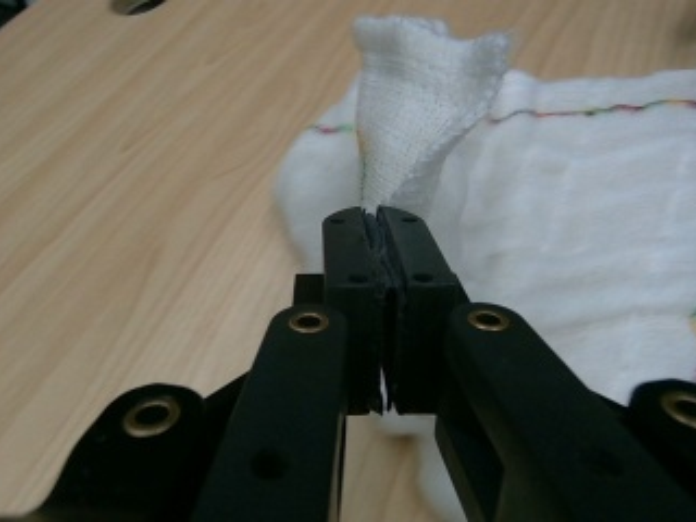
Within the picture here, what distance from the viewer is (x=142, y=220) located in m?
0.23

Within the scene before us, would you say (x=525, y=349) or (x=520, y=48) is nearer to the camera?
(x=525, y=349)

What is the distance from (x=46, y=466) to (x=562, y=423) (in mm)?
188

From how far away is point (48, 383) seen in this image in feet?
0.62

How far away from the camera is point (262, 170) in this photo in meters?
0.23

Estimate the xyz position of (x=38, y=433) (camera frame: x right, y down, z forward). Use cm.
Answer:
(-12.0, 6.7, 17.9)

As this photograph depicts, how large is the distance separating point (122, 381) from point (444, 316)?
0.15 m

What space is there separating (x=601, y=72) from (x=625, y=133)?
4.3cm

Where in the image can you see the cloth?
(420, 98)

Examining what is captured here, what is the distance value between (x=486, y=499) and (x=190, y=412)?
43 millimetres

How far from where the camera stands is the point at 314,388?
63mm

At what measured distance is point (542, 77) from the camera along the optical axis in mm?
245

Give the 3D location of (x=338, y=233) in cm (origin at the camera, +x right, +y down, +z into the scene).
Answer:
(-0.2, -0.6, 11.2)

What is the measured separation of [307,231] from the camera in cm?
20.2

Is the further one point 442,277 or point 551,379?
point 442,277

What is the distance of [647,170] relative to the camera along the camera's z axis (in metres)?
0.21

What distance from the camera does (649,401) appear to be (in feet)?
0.21

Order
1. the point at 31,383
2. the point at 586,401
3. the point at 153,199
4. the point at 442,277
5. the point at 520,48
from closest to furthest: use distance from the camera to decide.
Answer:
the point at 586,401
the point at 442,277
the point at 31,383
the point at 153,199
the point at 520,48
